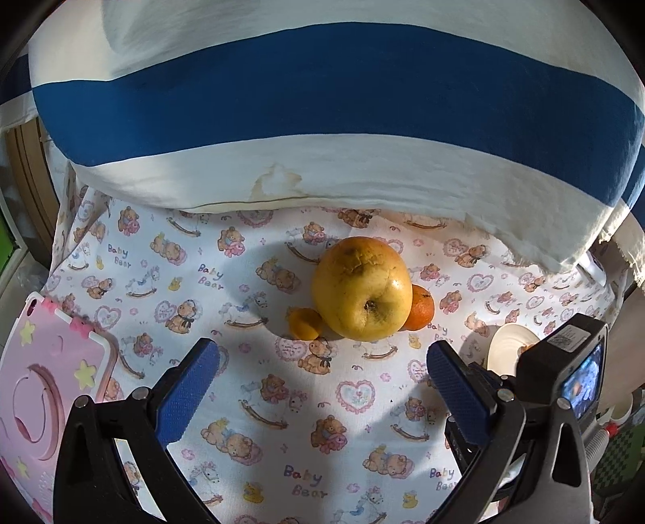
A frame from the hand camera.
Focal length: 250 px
**Question:** Give me the range from the camera to point (x=284, y=69). A rough figure will do. Say it as you would aloud.
**Answer:** ninety-five millimetres

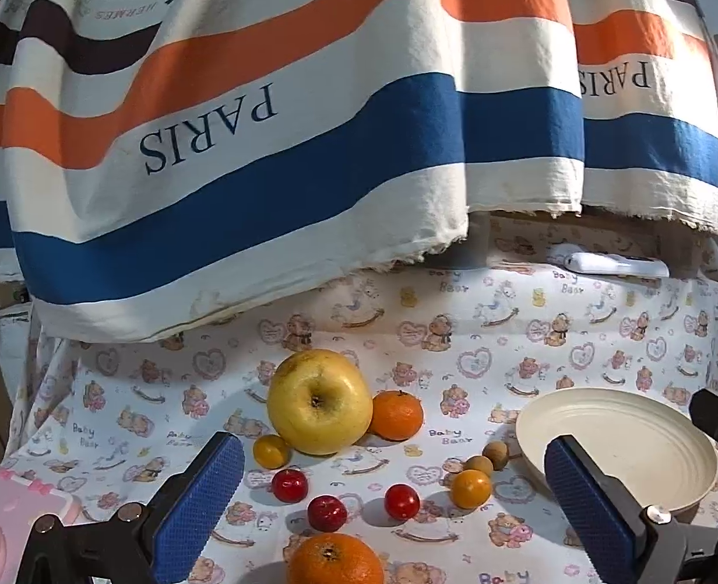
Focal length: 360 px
**Question:** Give me the range from the camera to point (x=502, y=253). A rough figure will do. Say it as you would aloud.
**Answer:** four hundred fourteen millimetres

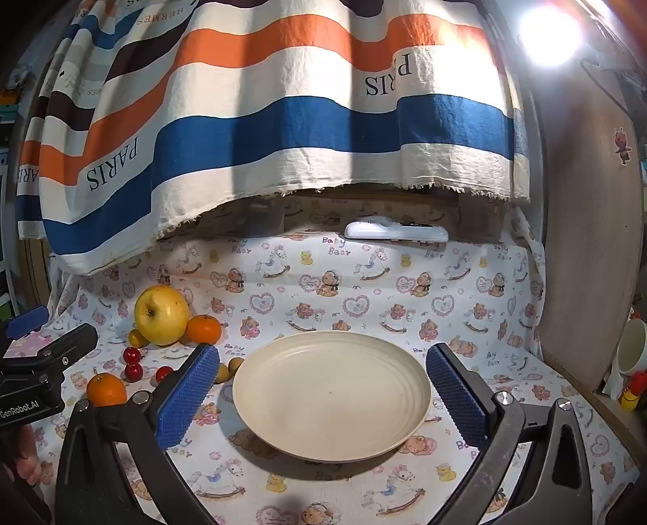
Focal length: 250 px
**Question:** Give me the range from the camera to point (x=297, y=102). A rough figure will do. Say it as you would aloud.
**Answer:** two hundred twenty-three millimetres

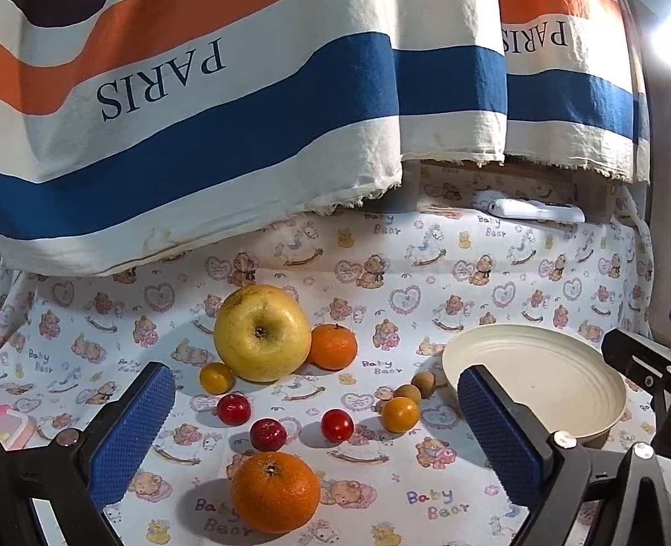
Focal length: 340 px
**Question:** Give me the range from the camera to point (x=320, y=59). A rough figure will do. Say it as you would aloud.
**Answer:** two hundred one millimetres

